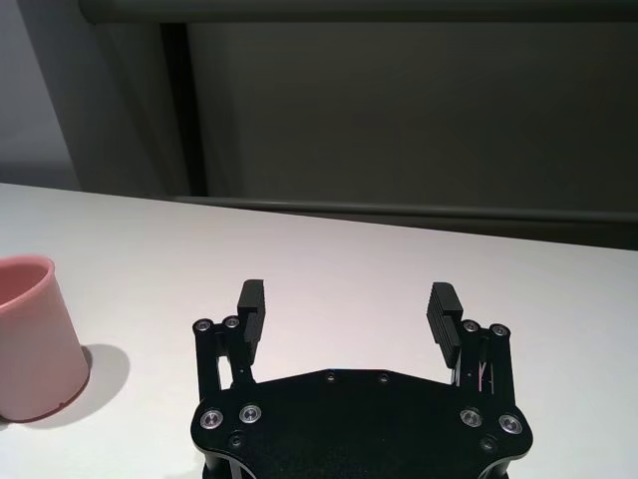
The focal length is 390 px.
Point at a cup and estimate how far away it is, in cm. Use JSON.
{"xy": [35, 340], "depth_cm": 22.4}
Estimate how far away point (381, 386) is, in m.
0.113
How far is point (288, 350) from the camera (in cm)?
29.2
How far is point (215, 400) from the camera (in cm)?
11.0
